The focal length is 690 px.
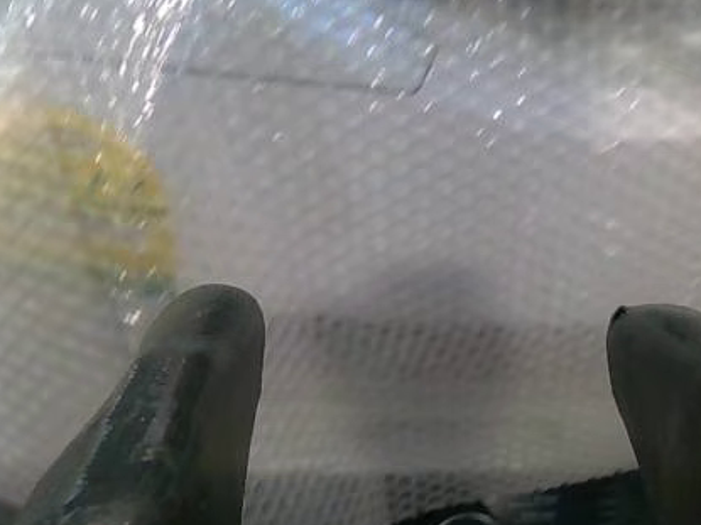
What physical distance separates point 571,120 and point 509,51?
0.117ft

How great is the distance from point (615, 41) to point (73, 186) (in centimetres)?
21.0

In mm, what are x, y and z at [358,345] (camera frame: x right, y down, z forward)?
(4, 37, 305)

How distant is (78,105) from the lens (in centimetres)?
23.9

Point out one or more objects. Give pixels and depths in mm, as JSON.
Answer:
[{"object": "bubble wrap", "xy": [389, 183], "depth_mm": 261}]

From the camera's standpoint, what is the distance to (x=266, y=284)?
28.2cm

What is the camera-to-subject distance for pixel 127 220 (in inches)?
10.22

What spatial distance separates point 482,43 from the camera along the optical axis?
0.250 metres

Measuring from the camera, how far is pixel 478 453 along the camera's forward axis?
0.362 m

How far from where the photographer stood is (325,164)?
256mm

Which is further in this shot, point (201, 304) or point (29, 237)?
point (29, 237)

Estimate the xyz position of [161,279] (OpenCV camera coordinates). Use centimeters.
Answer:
(-7.5, 0.7, 27.5)

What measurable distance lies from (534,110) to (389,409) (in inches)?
6.22

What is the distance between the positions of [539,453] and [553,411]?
3.6cm

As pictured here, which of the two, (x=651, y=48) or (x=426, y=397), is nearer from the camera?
(x=651, y=48)

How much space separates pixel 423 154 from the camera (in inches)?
10.09

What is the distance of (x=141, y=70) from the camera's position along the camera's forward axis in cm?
23.5

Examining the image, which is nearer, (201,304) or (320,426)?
(201,304)
